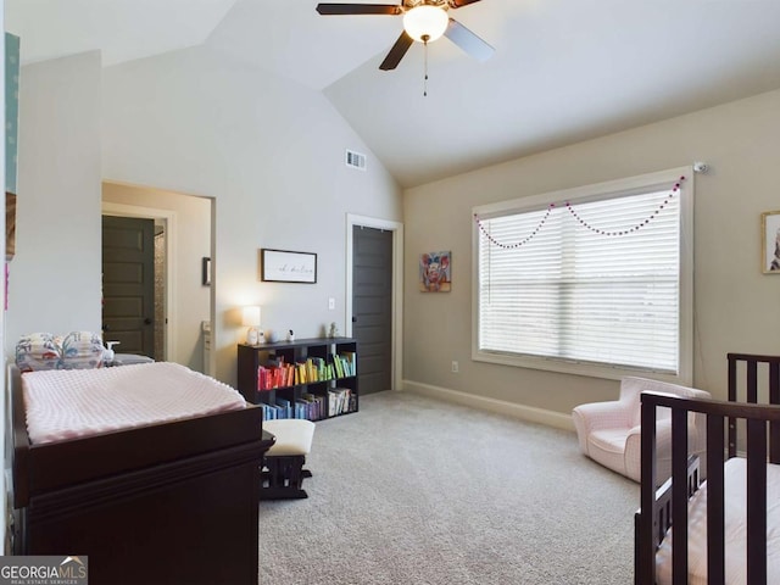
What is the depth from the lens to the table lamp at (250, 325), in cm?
391.4
